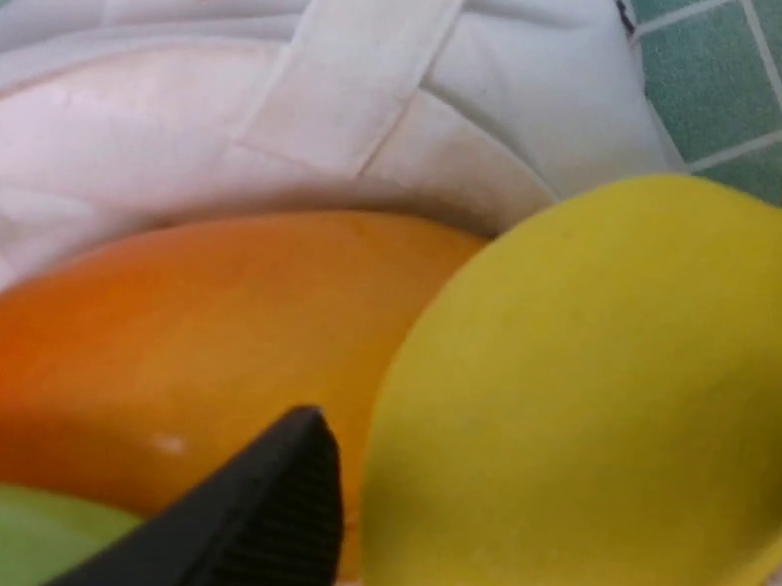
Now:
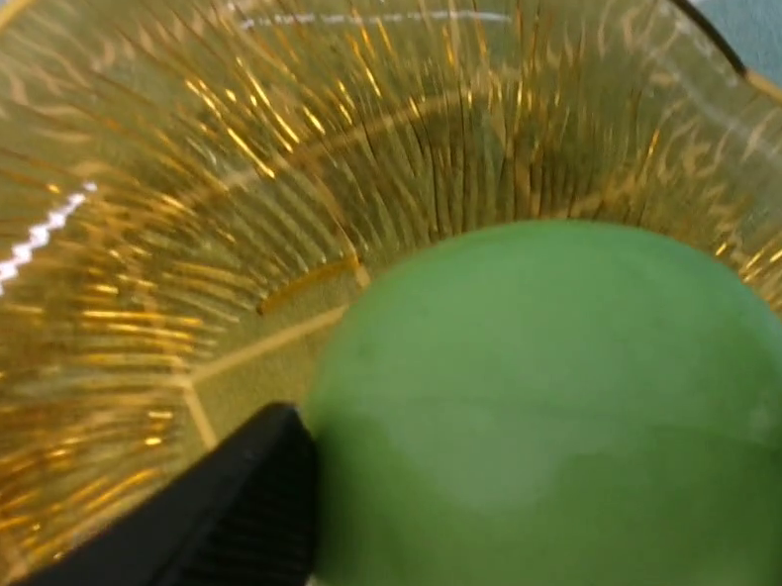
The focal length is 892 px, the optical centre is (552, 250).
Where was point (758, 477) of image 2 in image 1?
out of view
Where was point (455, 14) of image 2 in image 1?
out of view
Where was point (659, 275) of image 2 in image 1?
out of view
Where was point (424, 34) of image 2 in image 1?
out of view
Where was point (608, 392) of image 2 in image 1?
out of view
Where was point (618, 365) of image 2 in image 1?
out of view
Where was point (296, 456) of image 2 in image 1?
on the gripper
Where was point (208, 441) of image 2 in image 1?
out of view
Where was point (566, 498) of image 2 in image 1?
out of view
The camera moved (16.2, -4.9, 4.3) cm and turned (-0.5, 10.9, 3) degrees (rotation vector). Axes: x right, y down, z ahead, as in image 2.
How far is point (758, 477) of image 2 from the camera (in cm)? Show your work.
Same point in image 1: out of view, so can't triangulate
Estimated depth ~ 10.4 cm
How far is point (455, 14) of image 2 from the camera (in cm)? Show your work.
Same point in image 1: out of view, so can't triangulate
Estimated depth ~ 22.7 cm
